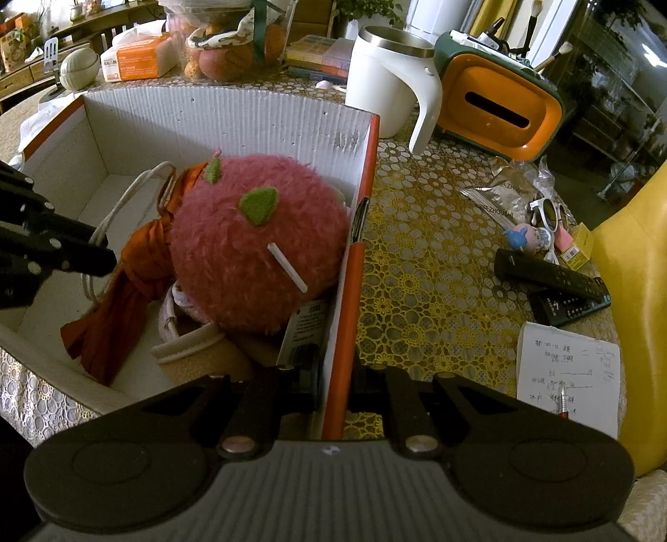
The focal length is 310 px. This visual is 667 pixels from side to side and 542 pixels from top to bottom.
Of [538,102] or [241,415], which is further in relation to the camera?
[538,102]

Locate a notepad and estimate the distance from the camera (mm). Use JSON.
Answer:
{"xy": [567, 375], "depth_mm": 233}

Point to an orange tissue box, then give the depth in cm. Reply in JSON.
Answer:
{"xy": [496, 100], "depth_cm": 31.6}

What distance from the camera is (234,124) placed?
8.55 inches

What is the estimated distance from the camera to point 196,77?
0.398 metres

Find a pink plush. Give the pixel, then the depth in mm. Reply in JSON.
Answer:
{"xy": [254, 246], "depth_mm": 125}

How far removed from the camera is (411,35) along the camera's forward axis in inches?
11.24

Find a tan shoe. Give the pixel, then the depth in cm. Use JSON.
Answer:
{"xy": [196, 359], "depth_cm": 14.1}

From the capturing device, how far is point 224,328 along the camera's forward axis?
0.482 feet

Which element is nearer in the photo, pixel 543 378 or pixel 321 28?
pixel 543 378

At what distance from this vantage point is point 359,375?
0.094m

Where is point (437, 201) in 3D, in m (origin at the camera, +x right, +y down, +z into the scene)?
(0.117, -0.085, 0.324)

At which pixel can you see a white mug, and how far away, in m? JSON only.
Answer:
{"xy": [383, 79], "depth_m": 0.290}

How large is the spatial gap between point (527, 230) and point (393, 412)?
0.308 meters

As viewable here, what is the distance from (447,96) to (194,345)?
0.398m

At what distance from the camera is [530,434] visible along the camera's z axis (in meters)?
0.051

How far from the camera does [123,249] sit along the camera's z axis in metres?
0.184

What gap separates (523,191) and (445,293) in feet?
0.604

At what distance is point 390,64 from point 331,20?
138.8 cm

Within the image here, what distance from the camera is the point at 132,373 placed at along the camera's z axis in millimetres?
179

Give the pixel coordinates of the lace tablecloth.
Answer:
(425, 267)

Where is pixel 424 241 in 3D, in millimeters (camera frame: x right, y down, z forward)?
(90, -36, 291)
